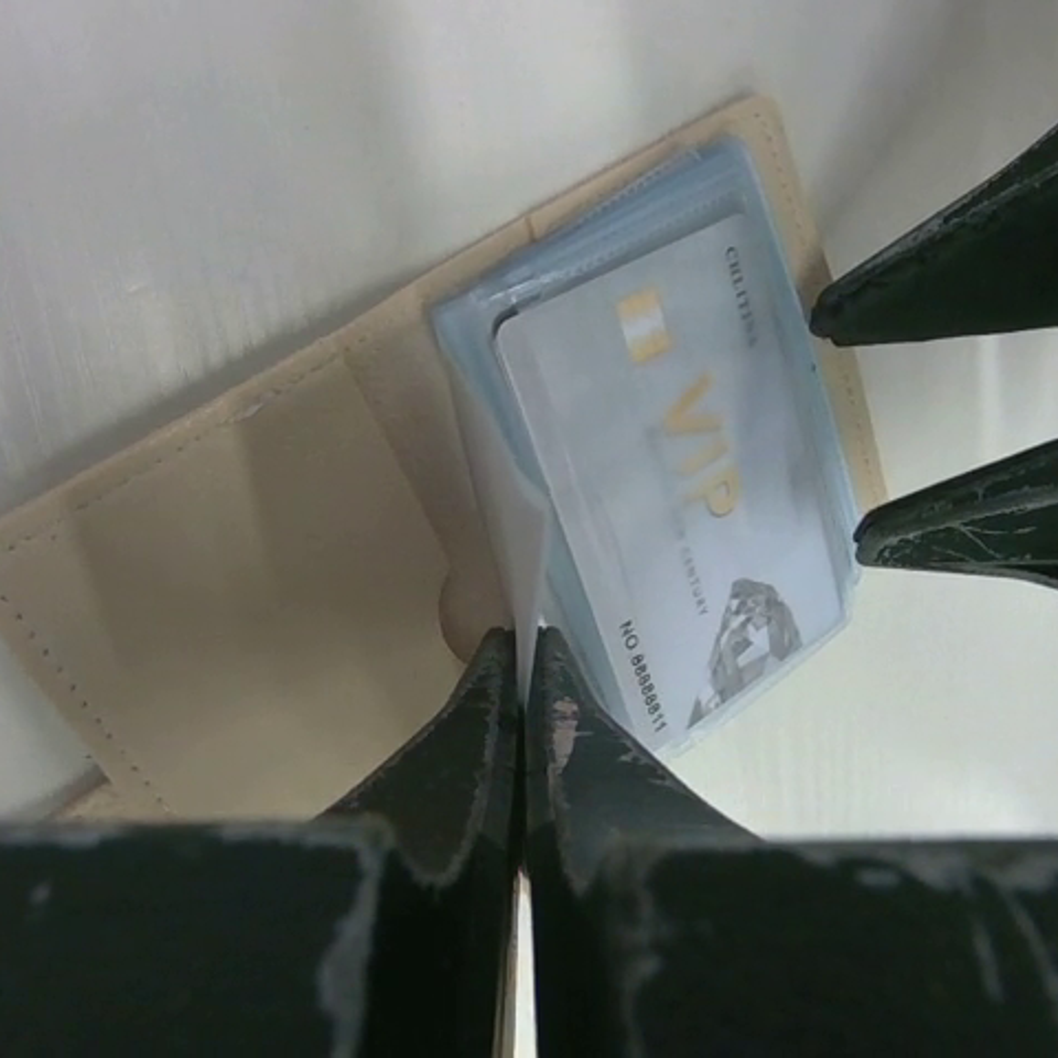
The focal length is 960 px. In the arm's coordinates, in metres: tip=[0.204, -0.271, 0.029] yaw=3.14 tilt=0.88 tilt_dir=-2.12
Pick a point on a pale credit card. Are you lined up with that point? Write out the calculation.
Pale credit card: at (655, 380)
Where the gripper would land if lowered vertically: (462, 622)
Offset right in the image ≈ 0.031 m
Offset up in the image ≈ 0.041 m
Image right, in the arm's axes = (cos(yaw), sin(yaw)) = (cos(3.14), sin(3.14)) = (-1.000, 0.002)
Image up, in the arm's axes = (-sin(yaw), cos(yaw)) = (-0.002, -1.000)
Move = offset right × image right + offset up × image up = 0.031 × (-1.000, 0.002) + 0.041 × (-0.002, -1.000) = (-0.031, -0.041) m
Goal = tip + move = (0.204, -0.271) + (-0.031, -0.041) = (0.173, -0.312) m
Length of the move = √((-0.031)² + (-0.041)²) = 0.051 m
Lined up (within 0.02 m)? 0.051 ≥ 0.02, so no
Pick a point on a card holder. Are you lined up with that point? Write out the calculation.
Card holder: at (232, 594)
Where the gripper would land if lowered vertically: (462, 622)
Offset right in the image ≈ -0.040 m
Offset up in the image ≈ 0.010 m
Image right, in the arm's axes = (cos(yaw), sin(yaw)) = (cos(3.14), sin(3.14)) = (-1.000, 0.002)
Image up, in the arm's axes = (-sin(yaw), cos(yaw)) = (-0.002, -1.000)
Move = offset right × image right + offset up × image up = -0.040 × (-1.000, 0.002) + 0.010 × (-0.002, -1.000) = (0.040, -0.010) m
Goal = tip + move = (0.204, -0.271) + (0.040, -0.010) = (0.244, -0.281) m
Length of the move = √(0.040² + (-0.010)²) = 0.041 m
Lined up (within 0.02 m)? 0.041 ≥ 0.02, so no
